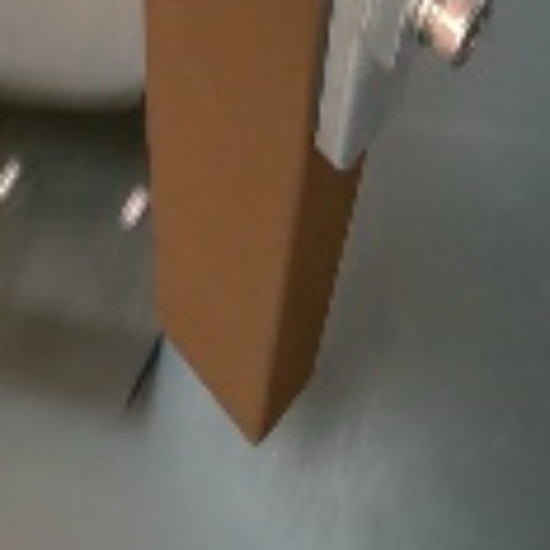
(1) What distance separates the point at 448,467 from the camera?
A: 6.3 inches B: 13.5 inches
Solution: B
(2) Please report the distance between the lens and the point at 378,190.
A: 1.9 inches B: 7.3 inches C: 3.7 inches D: 14.4 inches
Solution: D
(3) What is the distance between the camera and the point at 331,528?
A: 13.7 inches B: 8.1 inches
Solution: A
(4) What is the depth value of the point at 416,350?
A: 4.9 inches B: 8.2 inches C: 13.9 inches D: 23.4 inches
Solution: C
